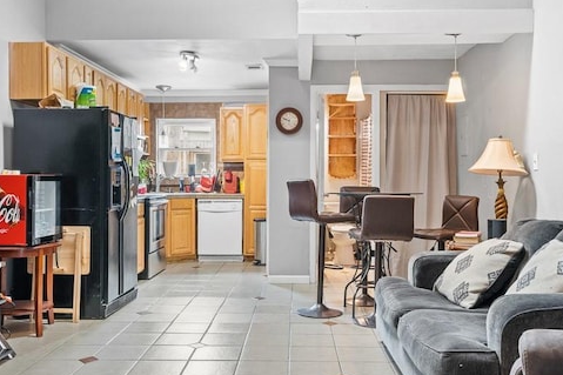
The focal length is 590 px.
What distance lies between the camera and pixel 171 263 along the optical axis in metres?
7.95

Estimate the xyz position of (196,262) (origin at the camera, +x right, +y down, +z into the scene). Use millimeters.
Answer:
(-1145, 1015, 8051)

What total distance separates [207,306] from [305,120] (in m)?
2.32

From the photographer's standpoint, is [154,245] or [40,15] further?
[154,245]

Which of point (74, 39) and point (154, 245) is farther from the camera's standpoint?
point (154, 245)

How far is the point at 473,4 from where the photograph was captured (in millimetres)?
4227

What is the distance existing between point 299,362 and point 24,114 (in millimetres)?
3014

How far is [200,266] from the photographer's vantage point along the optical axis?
25.4 feet

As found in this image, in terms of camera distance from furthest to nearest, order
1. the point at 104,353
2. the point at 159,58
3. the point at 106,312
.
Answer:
the point at 159,58 → the point at 106,312 → the point at 104,353

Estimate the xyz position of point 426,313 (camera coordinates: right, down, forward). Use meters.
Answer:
(0.75, 0.65, 3.09)

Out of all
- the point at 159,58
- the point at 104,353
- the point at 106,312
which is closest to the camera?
the point at 104,353

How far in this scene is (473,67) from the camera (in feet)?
19.1

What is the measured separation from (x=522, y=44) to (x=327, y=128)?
4263 millimetres

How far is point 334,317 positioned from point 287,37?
2.56 meters

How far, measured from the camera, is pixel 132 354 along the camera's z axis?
389 centimetres

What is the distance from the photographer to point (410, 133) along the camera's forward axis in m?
6.65

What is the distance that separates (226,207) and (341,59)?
8.87 feet

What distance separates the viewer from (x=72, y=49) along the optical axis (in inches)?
232

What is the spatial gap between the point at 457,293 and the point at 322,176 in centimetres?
355

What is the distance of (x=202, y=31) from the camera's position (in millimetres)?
5506

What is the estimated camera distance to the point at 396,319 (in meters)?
3.28

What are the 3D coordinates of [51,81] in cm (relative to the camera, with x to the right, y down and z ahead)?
(-193, -89, 496)

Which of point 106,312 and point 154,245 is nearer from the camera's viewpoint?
point 106,312
